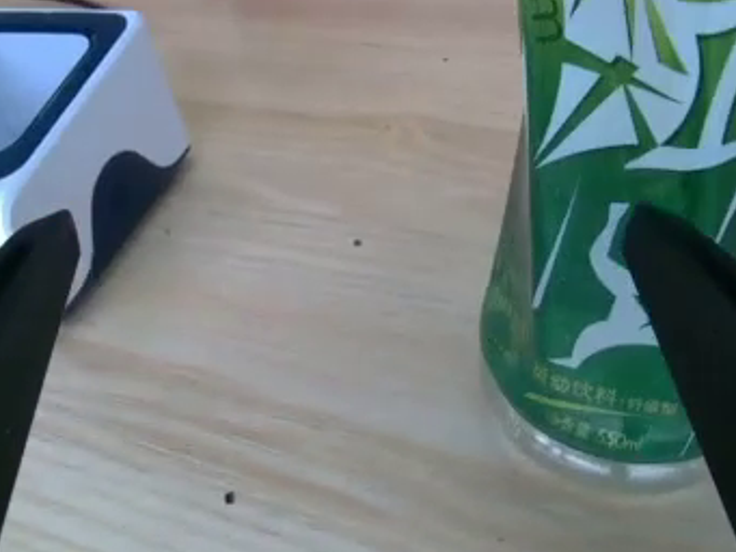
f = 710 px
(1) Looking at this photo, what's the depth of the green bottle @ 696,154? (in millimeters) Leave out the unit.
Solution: 117
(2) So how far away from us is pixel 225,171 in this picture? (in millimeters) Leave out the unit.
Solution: 298
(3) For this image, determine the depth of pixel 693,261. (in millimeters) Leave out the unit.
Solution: 111
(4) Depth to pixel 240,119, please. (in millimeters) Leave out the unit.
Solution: 324
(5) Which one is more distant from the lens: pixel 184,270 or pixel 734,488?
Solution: pixel 184,270
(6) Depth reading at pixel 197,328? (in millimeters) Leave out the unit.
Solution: 238
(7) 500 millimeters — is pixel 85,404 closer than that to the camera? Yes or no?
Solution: yes
